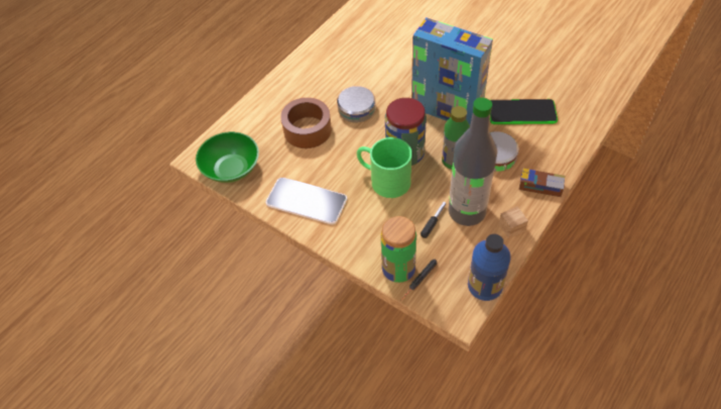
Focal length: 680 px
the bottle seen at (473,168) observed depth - 3.8 feet.
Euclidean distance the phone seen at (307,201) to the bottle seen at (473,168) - 1.2 feet.
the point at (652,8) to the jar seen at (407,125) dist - 2.7 feet.
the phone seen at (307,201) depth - 4.5 feet.
